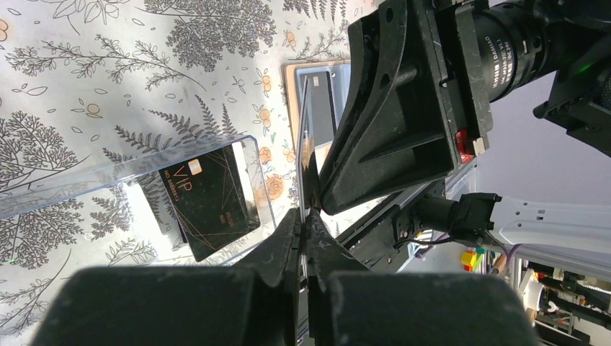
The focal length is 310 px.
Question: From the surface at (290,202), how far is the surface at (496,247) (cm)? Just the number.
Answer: 38.2

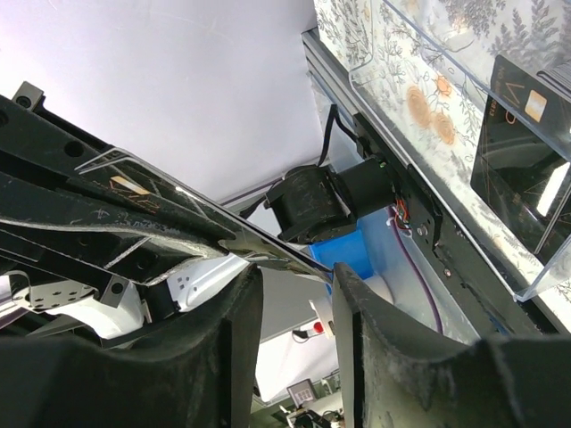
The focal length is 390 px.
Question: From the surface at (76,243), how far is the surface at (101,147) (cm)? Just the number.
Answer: 5.3

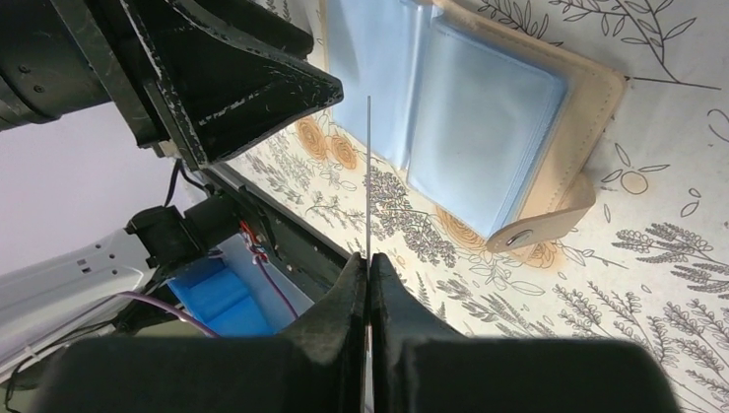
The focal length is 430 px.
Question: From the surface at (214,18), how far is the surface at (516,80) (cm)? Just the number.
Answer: 12.3

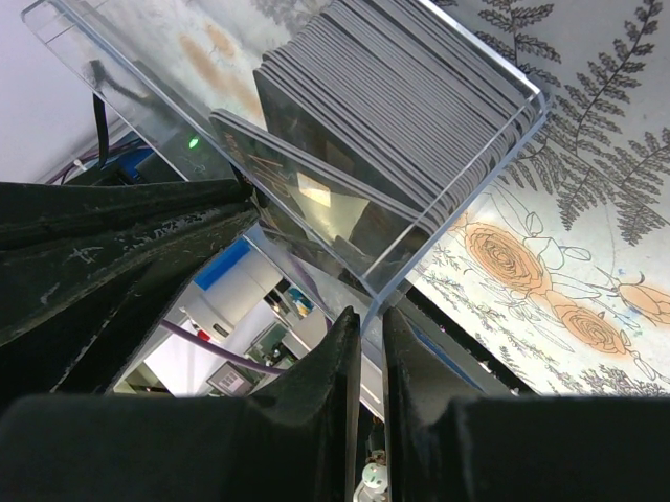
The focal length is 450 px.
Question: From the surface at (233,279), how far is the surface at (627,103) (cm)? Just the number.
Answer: 76.4

